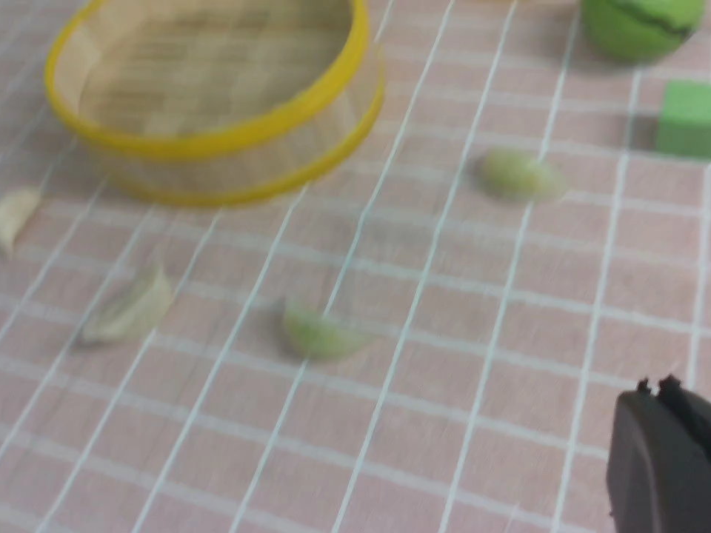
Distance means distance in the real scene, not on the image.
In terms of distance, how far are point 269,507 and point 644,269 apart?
24.2 cm

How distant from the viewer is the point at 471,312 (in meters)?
0.380

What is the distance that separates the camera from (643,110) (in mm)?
439

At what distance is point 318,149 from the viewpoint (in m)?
0.439

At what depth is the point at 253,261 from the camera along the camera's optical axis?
42.7 cm

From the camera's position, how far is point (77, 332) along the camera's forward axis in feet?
1.370

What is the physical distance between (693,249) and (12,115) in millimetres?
509

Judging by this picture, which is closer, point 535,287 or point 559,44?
point 535,287

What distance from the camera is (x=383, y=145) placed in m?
0.468

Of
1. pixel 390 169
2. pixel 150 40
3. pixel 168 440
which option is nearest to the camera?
pixel 168 440

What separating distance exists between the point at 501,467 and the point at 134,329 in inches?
8.99

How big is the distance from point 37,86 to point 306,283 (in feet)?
1.047

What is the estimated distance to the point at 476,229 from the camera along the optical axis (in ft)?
1.351

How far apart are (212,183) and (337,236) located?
0.085 metres

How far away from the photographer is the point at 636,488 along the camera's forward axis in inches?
3.35

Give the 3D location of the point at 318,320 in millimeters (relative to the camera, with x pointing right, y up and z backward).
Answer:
(-22, -31, -388)

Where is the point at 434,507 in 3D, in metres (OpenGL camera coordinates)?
(0.038, -0.117, -0.324)

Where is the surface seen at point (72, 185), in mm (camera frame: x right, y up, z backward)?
(-199, 57, -490)

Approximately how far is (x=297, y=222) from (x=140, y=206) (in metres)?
0.111

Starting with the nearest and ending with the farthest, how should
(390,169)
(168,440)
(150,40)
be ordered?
(168,440)
(390,169)
(150,40)

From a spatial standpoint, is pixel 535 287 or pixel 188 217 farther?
pixel 188 217

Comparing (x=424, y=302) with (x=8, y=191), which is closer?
(x=424, y=302)

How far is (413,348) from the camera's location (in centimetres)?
37.4
